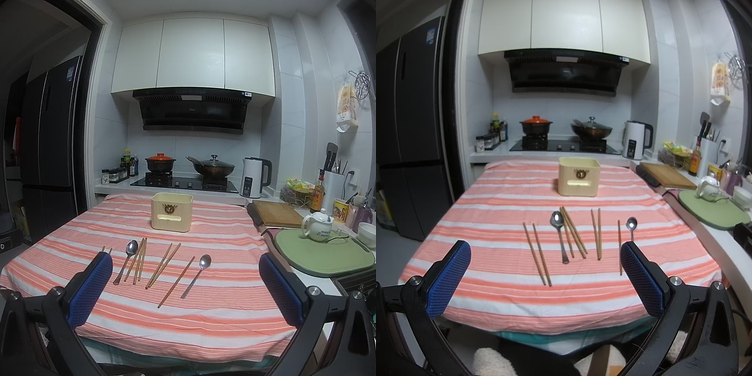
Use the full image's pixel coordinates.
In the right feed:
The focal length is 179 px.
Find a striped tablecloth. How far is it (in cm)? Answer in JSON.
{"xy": [517, 185], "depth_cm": 79.5}
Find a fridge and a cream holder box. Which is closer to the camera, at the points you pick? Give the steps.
Fridge: at (410, 127), depth ~ 93.6 cm
Cream holder box: at (578, 179), depth ~ 67.9 cm
Compare the depths: 67.9 < 93.6
Closer: cream holder box
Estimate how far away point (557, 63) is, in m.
1.117
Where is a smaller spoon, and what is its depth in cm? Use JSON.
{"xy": [631, 226], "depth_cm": 50.9}
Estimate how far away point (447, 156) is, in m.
1.006
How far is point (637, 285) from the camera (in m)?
0.082
